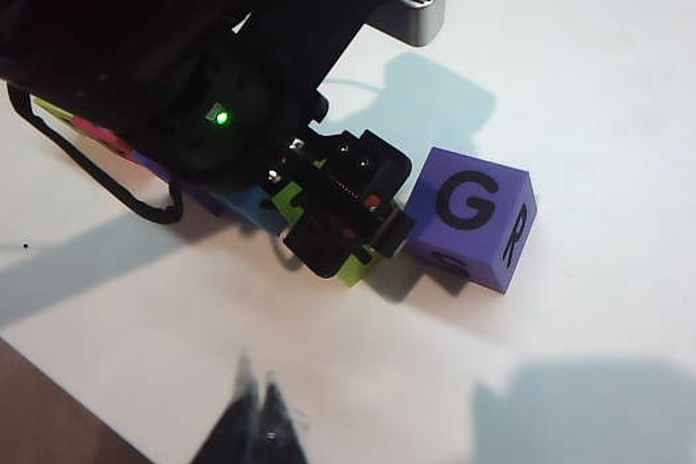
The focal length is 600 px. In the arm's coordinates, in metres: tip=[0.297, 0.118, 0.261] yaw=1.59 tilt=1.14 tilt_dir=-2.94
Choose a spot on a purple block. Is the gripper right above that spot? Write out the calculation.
Purple block: at (472, 206)
Going straight down, the gripper lands: below the image
Error right in the image: about 0.017 m
Error up in the image: about 0.117 m
Image right, in the arm's axes = (cos(yaw), sin(yaw)) = (cos(1.59), sin(1.59)) = (-0.019, 1.000)
Image up, in the arm's axes = (-sin(yaw), cos(yaw)) = (-1.000, -0.019)
Move = error right * image right + error up * image up = 0.017 * (-0.019, 1.000) + 0.117 * (-1.000, -0.019) = (-0.117, 0.015) m
New position = tip + move = (0.297, 0.118) + (-0.117, 0.015) = (0.180, 0.133) m
Length of the move = sqrt((-0.117)^2 + 0.015^2) = 0.118 m
Lined up (within 0.02 m)? 0.118 >= 0.02, so no
